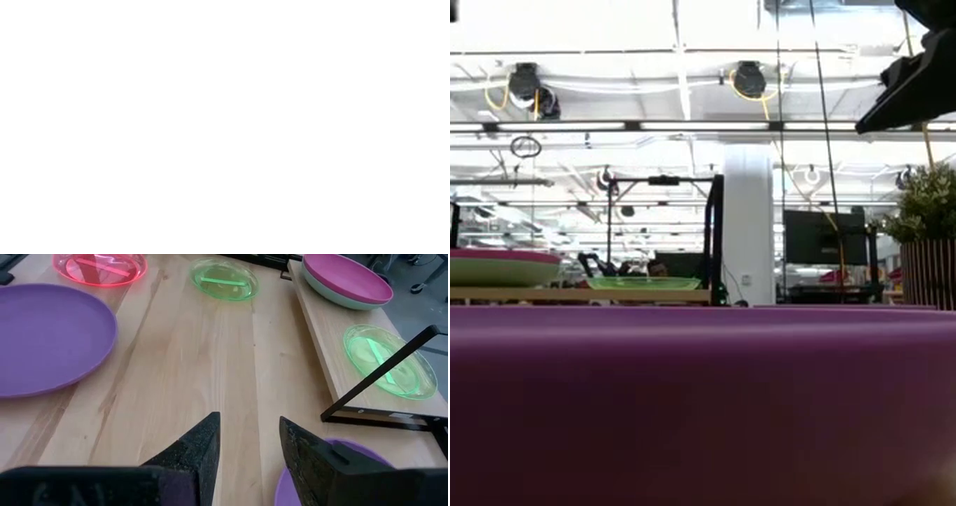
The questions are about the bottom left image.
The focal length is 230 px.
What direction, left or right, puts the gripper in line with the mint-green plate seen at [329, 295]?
right
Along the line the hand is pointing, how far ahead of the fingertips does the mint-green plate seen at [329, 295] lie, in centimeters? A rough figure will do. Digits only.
36
